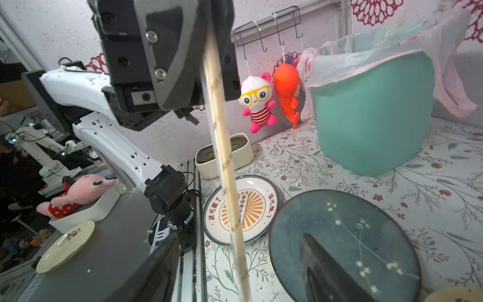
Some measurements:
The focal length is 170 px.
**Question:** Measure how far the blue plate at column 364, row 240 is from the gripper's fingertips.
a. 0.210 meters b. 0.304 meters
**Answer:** b.

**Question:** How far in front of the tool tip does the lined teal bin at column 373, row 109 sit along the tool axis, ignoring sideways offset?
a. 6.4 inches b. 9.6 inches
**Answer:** b.

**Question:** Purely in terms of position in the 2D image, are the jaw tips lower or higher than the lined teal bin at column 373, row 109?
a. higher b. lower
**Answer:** b.

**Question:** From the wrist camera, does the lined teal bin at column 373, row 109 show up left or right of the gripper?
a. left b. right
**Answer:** b.

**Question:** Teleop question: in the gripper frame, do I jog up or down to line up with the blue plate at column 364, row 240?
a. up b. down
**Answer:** b.

